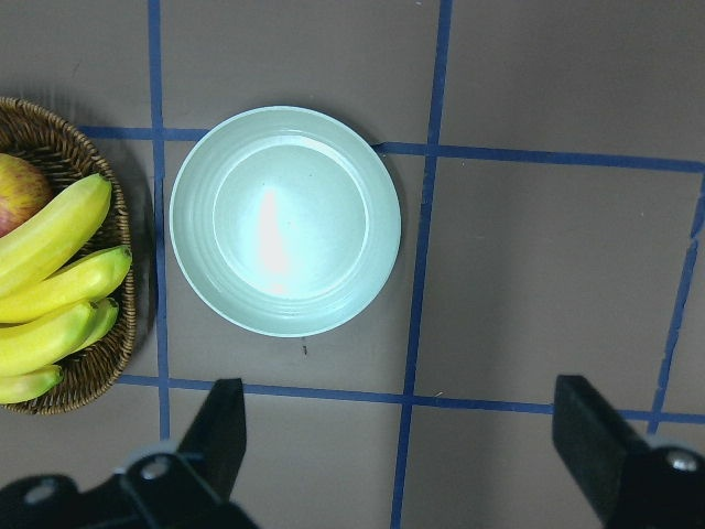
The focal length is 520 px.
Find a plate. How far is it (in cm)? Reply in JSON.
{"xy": [284, 219], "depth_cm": 45.4}
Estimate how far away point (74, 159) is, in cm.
43.9
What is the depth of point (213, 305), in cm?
45.2
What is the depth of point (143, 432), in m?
0.517
